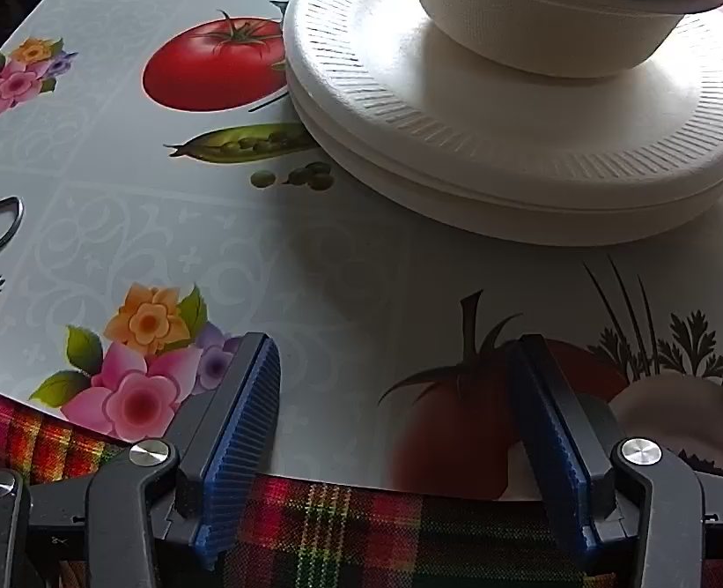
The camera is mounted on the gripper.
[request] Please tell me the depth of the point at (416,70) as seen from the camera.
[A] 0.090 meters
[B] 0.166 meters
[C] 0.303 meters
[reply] B
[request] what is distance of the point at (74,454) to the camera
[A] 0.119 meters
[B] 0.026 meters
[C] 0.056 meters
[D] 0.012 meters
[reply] A
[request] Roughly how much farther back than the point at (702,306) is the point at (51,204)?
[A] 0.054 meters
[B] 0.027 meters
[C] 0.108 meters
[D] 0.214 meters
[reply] B
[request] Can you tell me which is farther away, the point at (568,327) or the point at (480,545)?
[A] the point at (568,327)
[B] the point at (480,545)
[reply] A
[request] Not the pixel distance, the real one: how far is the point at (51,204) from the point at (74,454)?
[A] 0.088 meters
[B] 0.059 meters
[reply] A
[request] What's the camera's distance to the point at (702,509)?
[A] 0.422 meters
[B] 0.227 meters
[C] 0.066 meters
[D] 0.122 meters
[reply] C
